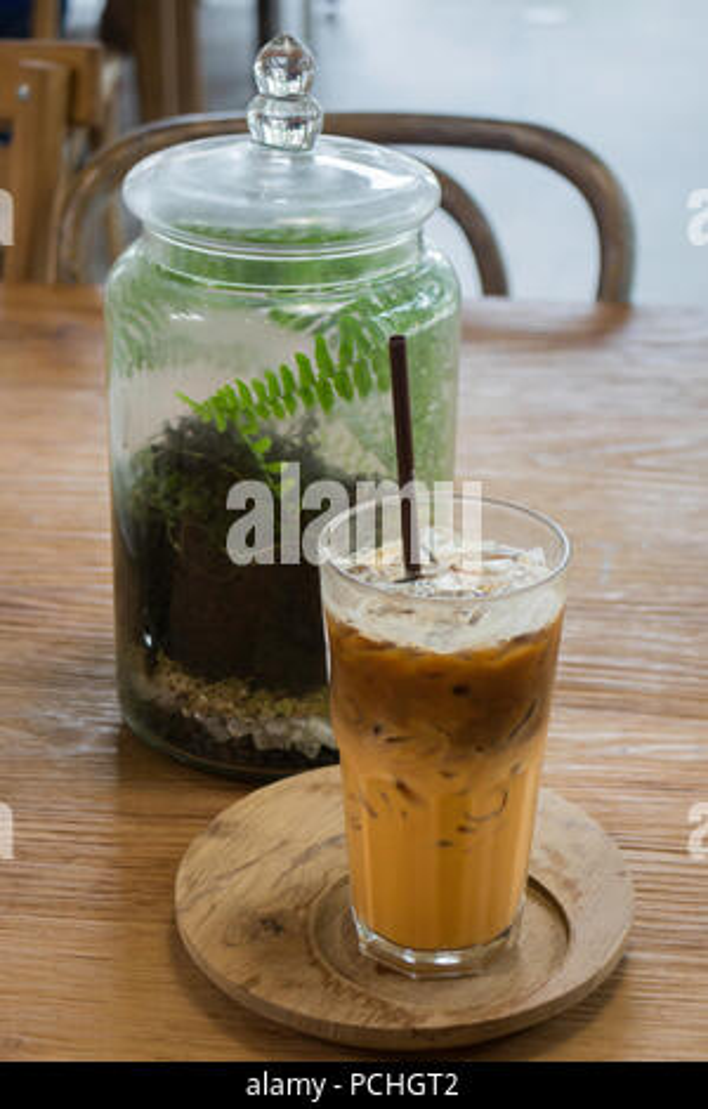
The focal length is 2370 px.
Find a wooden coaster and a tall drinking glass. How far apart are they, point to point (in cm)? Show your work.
Wooden coaster: pixel (312, 937), depth ≈ 84.9 cm
Tall drinking glass: pixel (440, 723), depth ≈ 81.3 cm
Difference across the image ≈ 9.1 cm
Depth difference = 84.9 - 81.3 = 3.6 cm
Straight-line distance = √(difference across the image² + depth difference²) = √(9.1² + 3.6²) = 9.8 cm
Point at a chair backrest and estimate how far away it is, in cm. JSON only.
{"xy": [390, 133], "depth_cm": 148.1}
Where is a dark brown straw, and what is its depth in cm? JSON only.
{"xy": [404, 451], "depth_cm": 82.0}
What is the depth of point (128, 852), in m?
0.893
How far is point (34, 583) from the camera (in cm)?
107.2
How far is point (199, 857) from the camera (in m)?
0.882
